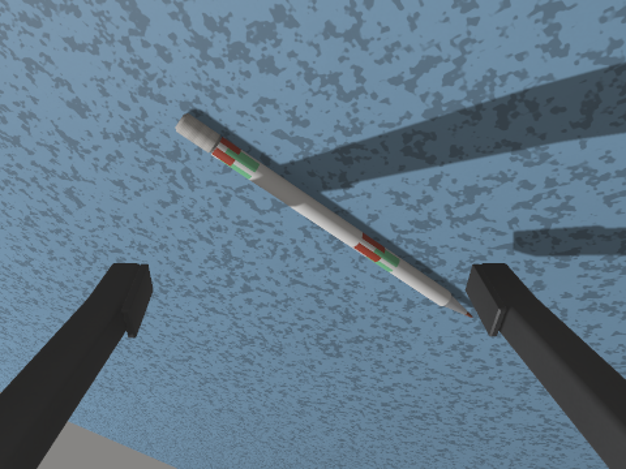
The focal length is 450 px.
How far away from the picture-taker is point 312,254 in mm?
194

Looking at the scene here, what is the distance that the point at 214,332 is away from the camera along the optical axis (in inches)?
11.33

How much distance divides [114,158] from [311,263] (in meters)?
0.092

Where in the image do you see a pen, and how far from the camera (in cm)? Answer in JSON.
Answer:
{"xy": [313, 210], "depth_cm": 16.2}

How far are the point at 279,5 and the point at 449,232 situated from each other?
0.095m

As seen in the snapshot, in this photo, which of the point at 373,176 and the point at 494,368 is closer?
the point at 373,176

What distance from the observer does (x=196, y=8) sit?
118 millimetres

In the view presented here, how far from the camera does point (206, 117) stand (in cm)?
14.7

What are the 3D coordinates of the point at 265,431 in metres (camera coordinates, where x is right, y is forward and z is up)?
(-0.049, 0.459, -0.201)

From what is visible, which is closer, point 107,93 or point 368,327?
point 107,93

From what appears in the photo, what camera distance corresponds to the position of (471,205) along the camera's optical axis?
151 millimetres

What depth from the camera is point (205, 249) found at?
0.211m

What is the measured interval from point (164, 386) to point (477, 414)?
27.6 centimetres

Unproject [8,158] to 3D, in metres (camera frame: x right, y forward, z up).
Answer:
(-0.132, 0.191, 0.033)

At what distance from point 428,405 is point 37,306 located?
0.290 metres

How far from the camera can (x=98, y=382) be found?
471 mm

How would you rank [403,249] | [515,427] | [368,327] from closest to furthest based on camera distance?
[403,249]
[368,327]
[515,427]

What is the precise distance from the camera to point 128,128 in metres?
0.159
